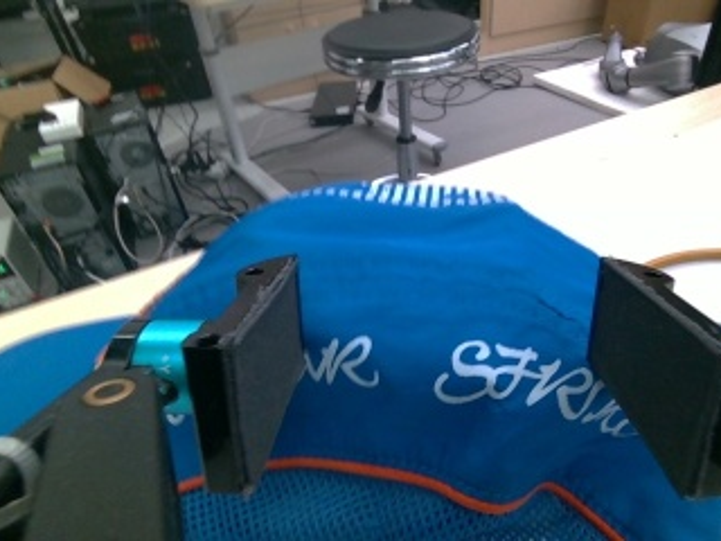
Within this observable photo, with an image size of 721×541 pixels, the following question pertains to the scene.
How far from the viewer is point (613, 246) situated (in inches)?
10.22

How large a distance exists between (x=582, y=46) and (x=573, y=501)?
3.073m

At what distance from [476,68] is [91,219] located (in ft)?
6.478

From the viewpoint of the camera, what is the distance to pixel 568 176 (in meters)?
0.321

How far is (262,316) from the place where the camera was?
0.076 metres

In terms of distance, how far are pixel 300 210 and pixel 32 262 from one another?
1.525 m

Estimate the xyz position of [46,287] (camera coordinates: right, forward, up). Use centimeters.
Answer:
(-85.2, 140.0, -4.6)

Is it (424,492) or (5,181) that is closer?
(424,492)

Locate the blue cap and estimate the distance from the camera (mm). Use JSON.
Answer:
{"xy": [431, 280], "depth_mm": 109}

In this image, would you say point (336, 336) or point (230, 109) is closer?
point (336, 336)

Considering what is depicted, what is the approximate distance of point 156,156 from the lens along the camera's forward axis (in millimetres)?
1422

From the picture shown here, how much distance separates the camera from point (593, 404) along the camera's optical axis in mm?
91

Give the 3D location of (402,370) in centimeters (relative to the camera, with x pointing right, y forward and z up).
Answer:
(0.9, 9.9, -2.0)

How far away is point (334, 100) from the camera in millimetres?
2195

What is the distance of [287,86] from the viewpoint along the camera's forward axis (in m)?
2.383

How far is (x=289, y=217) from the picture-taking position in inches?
5.59

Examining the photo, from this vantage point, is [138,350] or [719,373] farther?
[138,350]

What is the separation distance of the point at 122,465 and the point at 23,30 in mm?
2970
